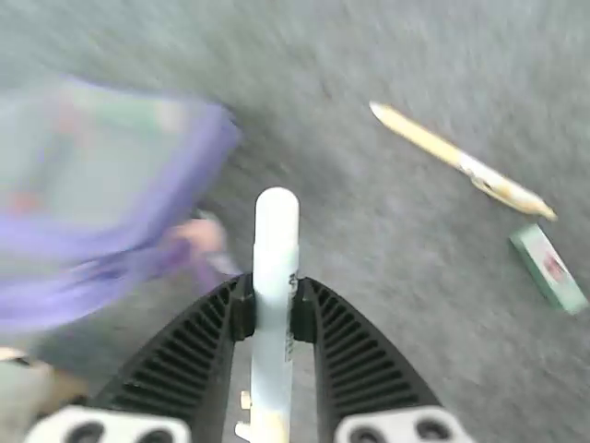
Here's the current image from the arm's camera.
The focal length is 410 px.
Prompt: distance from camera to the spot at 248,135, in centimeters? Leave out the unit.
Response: 29.9

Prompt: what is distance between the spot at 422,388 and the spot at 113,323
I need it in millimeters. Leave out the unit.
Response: 266

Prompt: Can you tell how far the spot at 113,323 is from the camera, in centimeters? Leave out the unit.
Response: 29.5

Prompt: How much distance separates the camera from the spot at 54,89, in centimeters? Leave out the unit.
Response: 30.2

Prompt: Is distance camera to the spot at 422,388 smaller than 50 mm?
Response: No.

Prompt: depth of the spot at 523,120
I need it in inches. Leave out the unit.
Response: 11.7

